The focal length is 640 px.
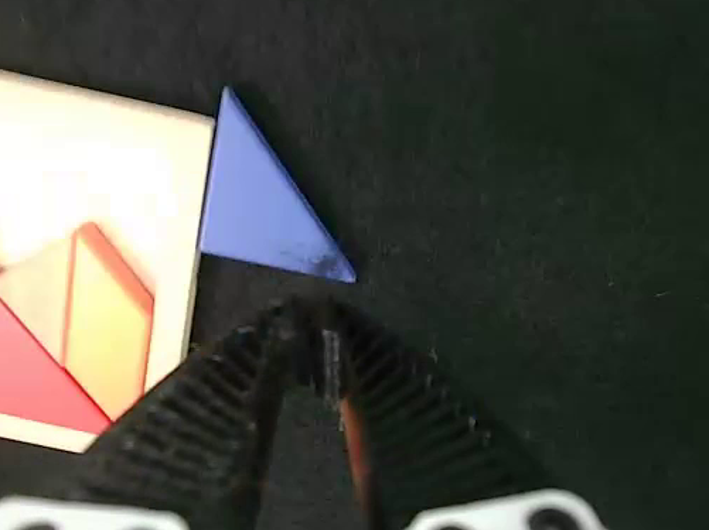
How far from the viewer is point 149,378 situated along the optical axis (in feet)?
0.696

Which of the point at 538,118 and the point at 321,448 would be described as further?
the point at 321,448

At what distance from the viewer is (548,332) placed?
0.209 meters

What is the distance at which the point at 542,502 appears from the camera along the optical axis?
81 mm

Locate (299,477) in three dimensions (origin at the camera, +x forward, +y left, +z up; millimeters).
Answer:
(233, 20, -75)

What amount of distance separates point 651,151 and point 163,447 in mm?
157

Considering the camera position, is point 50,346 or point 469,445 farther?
point 50,346

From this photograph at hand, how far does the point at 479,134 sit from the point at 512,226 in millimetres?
31

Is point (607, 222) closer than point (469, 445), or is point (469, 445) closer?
point (469, 445)

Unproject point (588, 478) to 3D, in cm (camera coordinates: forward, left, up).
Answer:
(23.0, -8.1, -7.4)

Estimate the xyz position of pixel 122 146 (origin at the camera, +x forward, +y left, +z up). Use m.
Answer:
(0.185, 0.068, 0.035)

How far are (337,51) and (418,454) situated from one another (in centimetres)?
12.0

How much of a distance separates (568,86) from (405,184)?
5.3 centimetres

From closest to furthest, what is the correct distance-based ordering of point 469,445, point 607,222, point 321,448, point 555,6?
point 469,445, point 555,6, point 607,222, point 321,448

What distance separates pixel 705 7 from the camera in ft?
0.556

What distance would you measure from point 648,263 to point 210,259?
0.135 meters

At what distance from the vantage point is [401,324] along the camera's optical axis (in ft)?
0.684

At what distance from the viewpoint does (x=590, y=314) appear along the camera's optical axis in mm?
206

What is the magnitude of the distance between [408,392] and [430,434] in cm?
1.1

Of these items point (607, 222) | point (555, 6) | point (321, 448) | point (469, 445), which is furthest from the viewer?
point (321, 448)

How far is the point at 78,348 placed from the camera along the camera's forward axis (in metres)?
0.209

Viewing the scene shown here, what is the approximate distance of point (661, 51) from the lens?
0.174 m

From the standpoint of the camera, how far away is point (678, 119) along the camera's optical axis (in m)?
0.181
